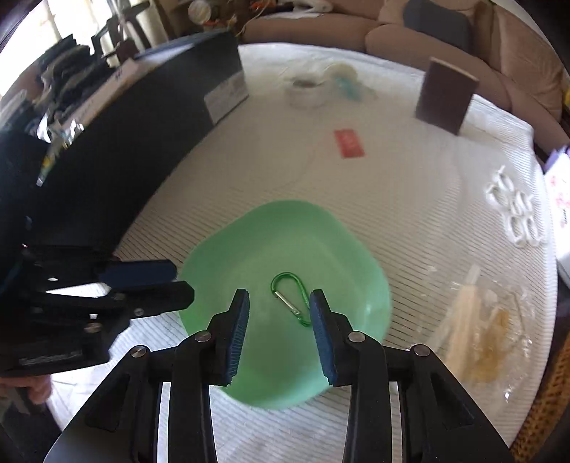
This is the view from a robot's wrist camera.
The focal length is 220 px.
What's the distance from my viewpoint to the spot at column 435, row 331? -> Close to 13.5 cm.
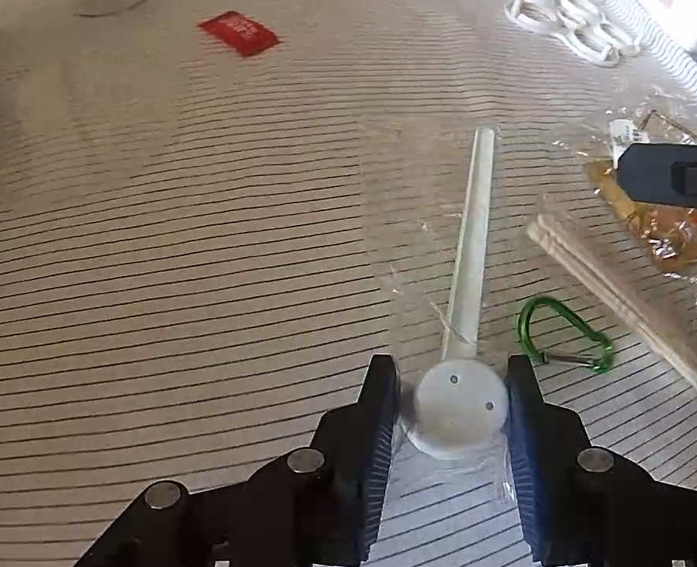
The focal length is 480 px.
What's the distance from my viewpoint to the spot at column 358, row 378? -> Close to 14.0 cm.
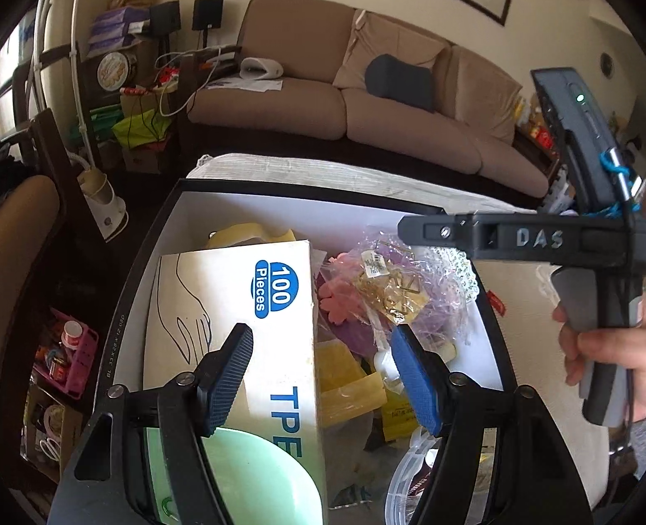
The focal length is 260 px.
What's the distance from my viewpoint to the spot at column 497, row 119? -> Close to 116.4 cm.
